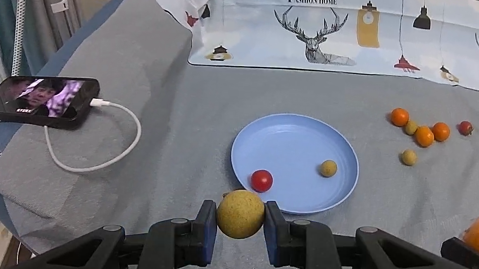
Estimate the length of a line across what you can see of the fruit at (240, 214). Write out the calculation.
True size ≈ 2.2 cm
Opposite edges: (240, 189), (240, 239)
Size in the image = 239 − 189 = 50 px
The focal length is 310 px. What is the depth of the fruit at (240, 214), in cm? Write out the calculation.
Distance from the camera = focal length × true size ÷ size in the image = 310 × 2.2 ÷ 50 = 13.6 cm
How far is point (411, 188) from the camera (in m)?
0.444
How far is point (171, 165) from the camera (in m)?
0.469
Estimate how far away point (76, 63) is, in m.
0.372
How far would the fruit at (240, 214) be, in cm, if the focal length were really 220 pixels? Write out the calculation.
Distance from the camera = focal length × true size ÷ size in the image = 220 × 2.2 ÷ 50 = 9.7 cm
